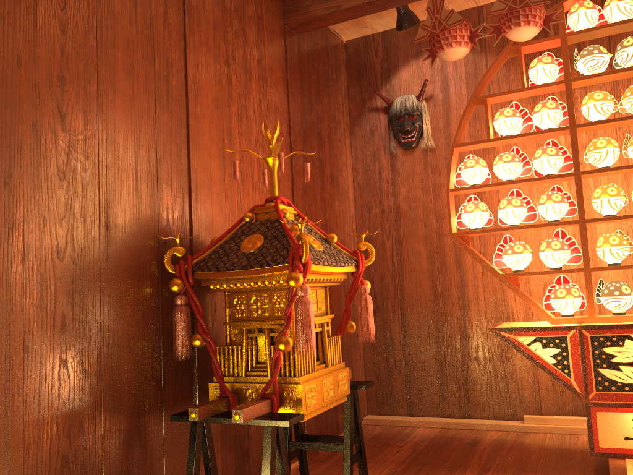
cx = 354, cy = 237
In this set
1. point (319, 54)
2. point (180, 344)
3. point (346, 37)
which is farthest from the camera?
point (346, 37)

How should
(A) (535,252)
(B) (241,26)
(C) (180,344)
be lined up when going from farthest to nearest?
1. (A) (535,252)
2. (B) (241,26)
3. (C) (180,344)

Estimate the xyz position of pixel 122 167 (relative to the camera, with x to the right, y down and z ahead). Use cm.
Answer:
(-78, -23, 184)

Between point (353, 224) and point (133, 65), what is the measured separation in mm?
1896

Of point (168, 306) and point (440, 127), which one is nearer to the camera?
point (168, 306)

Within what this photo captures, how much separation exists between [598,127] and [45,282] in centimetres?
232

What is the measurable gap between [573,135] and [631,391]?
3.76 ft

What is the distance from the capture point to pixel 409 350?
342 centimetres

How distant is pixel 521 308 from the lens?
3163 millimetres

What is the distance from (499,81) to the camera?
3.30 m

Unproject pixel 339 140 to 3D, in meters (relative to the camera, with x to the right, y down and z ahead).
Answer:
(-0.10, -0.62, 3.51)

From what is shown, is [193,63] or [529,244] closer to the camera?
[193,63]

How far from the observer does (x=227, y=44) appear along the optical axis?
97.4 inches

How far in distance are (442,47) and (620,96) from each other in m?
1.18

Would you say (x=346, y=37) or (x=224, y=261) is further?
(x=346, y=37)

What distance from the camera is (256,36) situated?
2.70 m

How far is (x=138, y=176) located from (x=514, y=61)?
235 cm

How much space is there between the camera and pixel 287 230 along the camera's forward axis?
6.23 ft

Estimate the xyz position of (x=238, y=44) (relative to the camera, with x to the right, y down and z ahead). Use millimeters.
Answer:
(-544, -902, 2551)

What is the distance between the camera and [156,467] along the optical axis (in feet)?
6.08

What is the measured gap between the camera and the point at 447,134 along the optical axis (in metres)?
3.41

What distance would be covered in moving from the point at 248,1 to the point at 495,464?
2.48 metres

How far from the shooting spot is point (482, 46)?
132 inches
